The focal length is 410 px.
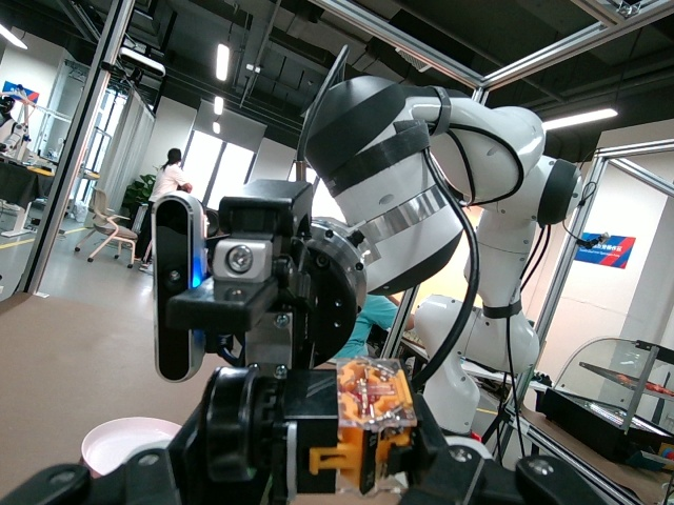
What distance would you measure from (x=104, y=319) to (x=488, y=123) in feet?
3.816

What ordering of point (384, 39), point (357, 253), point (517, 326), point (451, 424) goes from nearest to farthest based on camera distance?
point (357, 253) → point (517, 326) → point (451, 424) → point (384, 39)

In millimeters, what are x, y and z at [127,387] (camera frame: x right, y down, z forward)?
(-448, 276, 854)

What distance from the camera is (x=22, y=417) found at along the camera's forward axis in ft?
2.148

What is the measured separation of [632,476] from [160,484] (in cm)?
182.8

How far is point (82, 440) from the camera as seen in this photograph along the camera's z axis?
64.6 centimetres

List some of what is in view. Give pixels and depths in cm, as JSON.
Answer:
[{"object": "switch", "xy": [369, 421], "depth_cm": 12.0}]

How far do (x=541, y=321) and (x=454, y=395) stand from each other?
3.557ft

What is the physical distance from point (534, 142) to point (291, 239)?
0.447m

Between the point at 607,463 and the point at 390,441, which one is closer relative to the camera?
the point at 390,441

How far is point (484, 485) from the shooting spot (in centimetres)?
9.6

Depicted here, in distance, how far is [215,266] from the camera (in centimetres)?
14.3

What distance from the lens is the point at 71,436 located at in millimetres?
648

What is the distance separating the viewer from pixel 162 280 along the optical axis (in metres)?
0.174

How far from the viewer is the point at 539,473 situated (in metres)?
0.095

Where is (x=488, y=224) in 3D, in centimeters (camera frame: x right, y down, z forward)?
(24.0, -5.3, 66.2)

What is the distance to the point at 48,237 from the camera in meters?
1.120

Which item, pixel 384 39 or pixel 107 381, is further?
pixel 384 39
